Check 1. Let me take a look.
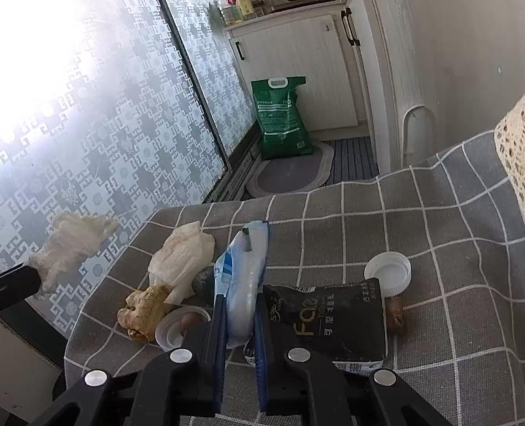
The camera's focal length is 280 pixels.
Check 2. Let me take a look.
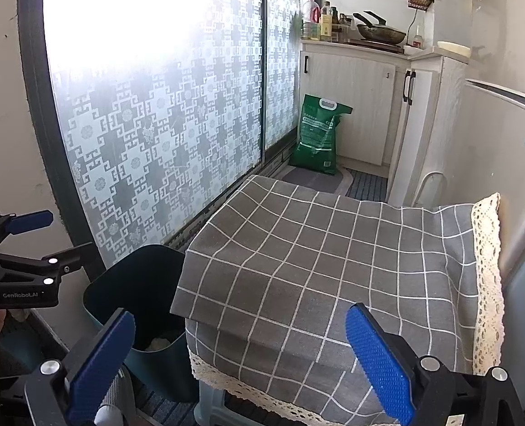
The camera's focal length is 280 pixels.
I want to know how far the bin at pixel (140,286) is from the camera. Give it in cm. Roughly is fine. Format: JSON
{"estimate_cm": 57}
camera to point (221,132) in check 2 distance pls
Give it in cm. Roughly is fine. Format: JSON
{"estimate_cm": 91}
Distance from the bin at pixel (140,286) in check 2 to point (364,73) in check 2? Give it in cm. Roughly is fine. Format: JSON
{"estimate_cm": 142}
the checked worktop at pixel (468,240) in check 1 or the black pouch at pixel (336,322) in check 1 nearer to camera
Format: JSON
{"estimate": "black pouch"}
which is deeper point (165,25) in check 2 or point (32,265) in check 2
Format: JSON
{"estimate": "point (165,25) in check 2"}
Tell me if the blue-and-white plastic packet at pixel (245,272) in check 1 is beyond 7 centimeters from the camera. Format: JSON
{"estimate": true}
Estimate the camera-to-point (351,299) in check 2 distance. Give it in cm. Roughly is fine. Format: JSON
{"estimate_cm": 24}
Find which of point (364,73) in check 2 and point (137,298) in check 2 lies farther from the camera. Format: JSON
{"estimate": "point (364,73) in check 2"}
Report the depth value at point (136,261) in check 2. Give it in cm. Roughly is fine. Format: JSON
{"estimate_cm": 54}
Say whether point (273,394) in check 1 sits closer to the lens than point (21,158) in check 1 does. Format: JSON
{"estimate": true}
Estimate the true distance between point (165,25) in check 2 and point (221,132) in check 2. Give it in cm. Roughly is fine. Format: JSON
{"estimate_cm": 43}
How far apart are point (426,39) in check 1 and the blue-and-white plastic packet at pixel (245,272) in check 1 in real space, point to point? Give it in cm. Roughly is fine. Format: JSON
{"estimate_cm": 50}
